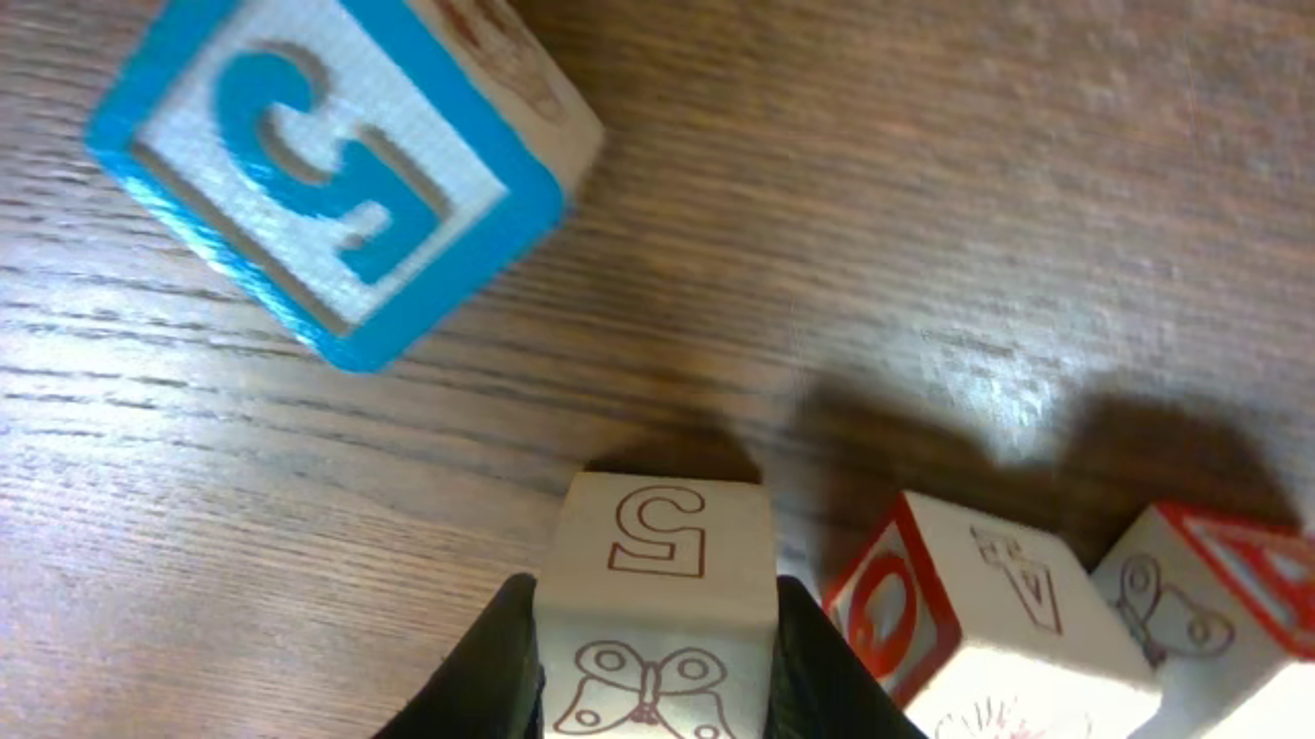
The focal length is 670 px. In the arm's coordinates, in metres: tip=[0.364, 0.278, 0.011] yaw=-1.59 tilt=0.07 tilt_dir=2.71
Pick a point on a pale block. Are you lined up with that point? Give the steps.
Pale block: at (654, 596)
Going straight down, the gripper lands at: (650, 611)
Gap right in the image ~ 0.001 m
Gap up in the image ~ 0.012 m
Image right, in the arm's axes = (cos(yaw), sin(yaw)) = (cos(-1.59), sin(-1.59)) = (-0.019, -1.000)
Image up, in the arm's axes = (-sin(yaw), cos(yaw)) = (1.000, -0.019)
Move = gap right * image right + gap up * image up = 0.001 * (-0.019, -1.000) + 0.012 * (1.000, -0.019) = (0.012, -0.001) m
New position = tip + move = (0.364, 0.278) + (0.012, -0.001) = (0.376, 0.277) m
Distance to move = sqrt(0.012**2 + (-0.001)**2) = 0.012 m
Lined up (within 0.02 m)? 0.012 < 0.02, so yes
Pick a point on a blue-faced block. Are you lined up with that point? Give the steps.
Blue-faced block: at (354, 140)
Going straight down, the gripper lands at: (650, 611)
Gap right in the image ~ -0.024 m
Gap up in the image ~ 0.066 m
Image right, in the arm's axes = (cos(yaw), sin(yaw)) = (cos(-1.59), sin(-1.59)) = (-0.019, -1.000)
Image up, in the arm's axes = (-sin(yaw), cos(yaw)) = (1.000, -0.019)
Move = gap right * image right + gap up * image up = -0.024 * (-0.019, -1.000) + 0.066 * (1.000, -0.019) = (0.066, 0.023) m
New position = tip + move = (0.364, 0.278) + (0.066, 0.023) = (0.430, 0.301) m
Distance to move = sqrt(0.066**2 + 0.023**2) = 0.070 m
Lined up (within 0.02 m)? 0.070 >= 0.02, so no
